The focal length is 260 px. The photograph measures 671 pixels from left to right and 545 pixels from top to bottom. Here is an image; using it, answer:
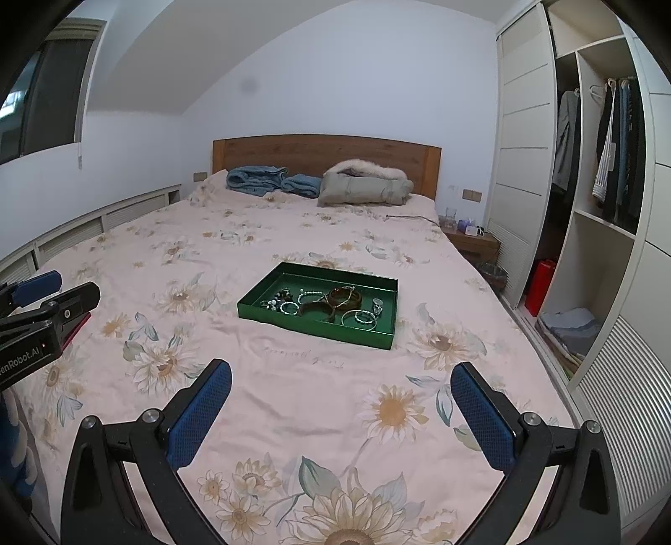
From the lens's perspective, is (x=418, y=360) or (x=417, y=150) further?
(x=417, y=150)

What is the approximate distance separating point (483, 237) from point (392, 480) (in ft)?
5.750

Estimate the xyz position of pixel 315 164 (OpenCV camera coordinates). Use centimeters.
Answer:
(-19.5, -92.5, 180.8)

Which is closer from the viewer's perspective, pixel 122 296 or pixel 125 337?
pixel 125 337

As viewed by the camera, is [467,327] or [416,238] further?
[416,238]

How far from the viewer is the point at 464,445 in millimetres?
257

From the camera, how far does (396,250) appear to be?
2.985 feet

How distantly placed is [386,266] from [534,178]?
1242 millimetres

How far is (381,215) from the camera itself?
1395mm

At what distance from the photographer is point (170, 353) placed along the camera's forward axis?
1.185ft

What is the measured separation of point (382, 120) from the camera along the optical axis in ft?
5.373

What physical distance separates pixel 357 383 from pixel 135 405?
1.118 ft

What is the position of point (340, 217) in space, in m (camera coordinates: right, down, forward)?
(-0.007, -0.346, 1.287)

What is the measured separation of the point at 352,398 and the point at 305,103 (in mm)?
2061

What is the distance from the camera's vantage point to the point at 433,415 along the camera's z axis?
30.5cm

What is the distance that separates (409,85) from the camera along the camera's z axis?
1482 millimetres

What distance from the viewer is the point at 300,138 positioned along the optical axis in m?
1.740

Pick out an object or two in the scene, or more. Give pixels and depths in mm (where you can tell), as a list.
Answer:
- flowered bedspread (294, 411): 311 mm
- headboard (327, 155): 1775 mm
- green tray (380, 331)
- beaded bracelet (310, 296)
